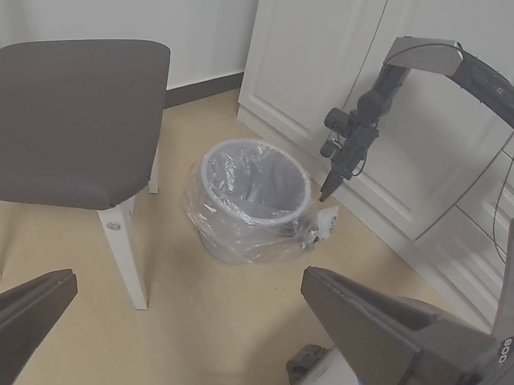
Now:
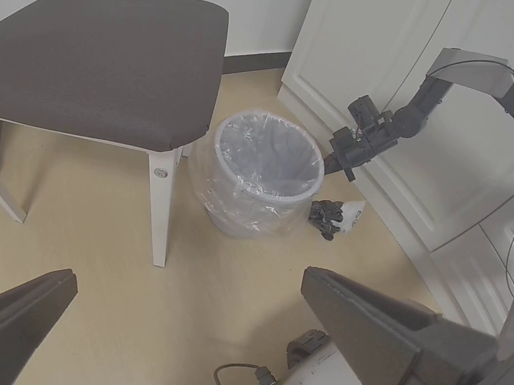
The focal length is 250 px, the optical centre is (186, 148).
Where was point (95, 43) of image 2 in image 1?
[36, 102]
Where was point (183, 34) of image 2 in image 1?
[122, 80]
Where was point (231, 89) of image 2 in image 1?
[191, 118]
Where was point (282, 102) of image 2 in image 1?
[243, 123]
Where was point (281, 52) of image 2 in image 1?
[233, 74]
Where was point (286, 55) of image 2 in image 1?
[239, 76]
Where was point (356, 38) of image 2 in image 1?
[302, 50]
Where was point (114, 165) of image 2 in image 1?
[82, 213]
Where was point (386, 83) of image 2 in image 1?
[340, 82]
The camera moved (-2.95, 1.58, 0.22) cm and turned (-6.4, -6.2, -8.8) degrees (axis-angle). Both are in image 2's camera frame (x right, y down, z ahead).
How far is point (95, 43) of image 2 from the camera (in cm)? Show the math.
In image 1: (36, 102)
Lens distortion: too large to triangulate
Estimated depth ~ 27.8 cm
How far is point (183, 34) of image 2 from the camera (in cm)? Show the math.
In image 1: (122, 80)
Lens distortion: too large to triangulate
Estimated depth ~ 31.3 cm
